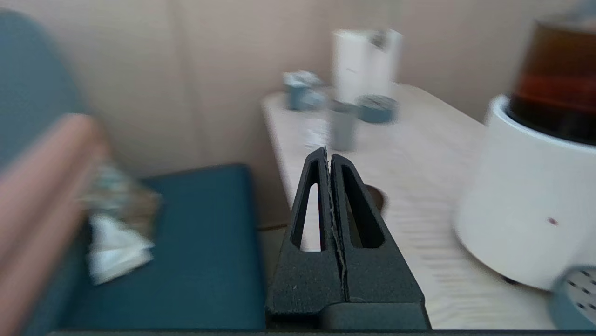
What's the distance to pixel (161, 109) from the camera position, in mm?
1174 millimetres
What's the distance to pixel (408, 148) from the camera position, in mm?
822 millimetres
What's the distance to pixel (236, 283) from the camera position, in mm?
807 millimetres
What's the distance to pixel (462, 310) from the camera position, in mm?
434 millimetres
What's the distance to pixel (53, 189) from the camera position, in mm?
723 millimetres
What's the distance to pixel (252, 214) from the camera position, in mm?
1067 millimetres
